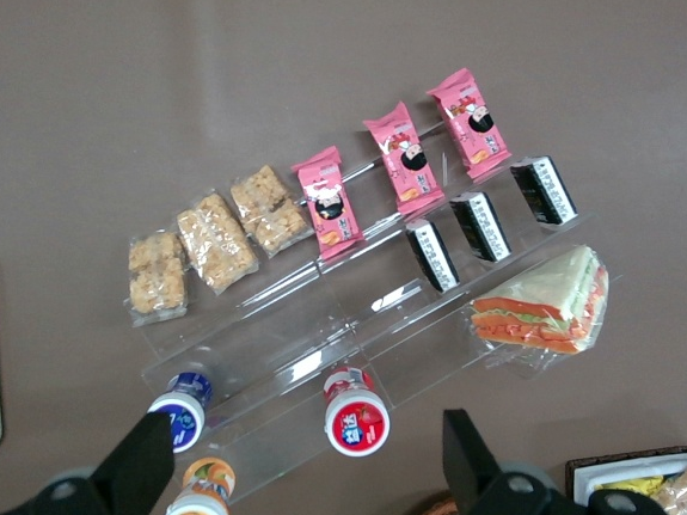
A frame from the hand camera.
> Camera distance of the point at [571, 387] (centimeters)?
about 66.0 centimeters
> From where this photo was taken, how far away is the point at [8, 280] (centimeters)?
about 57.3 centimeters
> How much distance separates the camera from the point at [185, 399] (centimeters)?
about 44.3 centimeters
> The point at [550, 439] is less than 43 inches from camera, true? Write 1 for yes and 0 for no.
1
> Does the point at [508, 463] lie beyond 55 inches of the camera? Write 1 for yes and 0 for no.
0
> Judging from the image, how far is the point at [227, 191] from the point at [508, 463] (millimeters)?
about 546 millimeters
